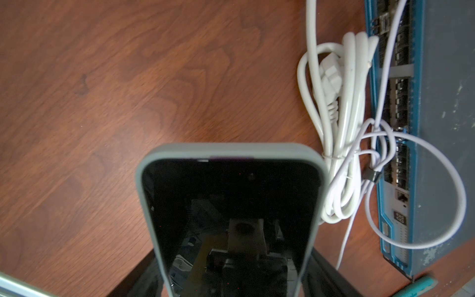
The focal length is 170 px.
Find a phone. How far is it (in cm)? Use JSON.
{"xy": [225, 249], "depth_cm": 8.4}
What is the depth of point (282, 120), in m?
0.17
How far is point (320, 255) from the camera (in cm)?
7.9
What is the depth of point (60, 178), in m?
0.14
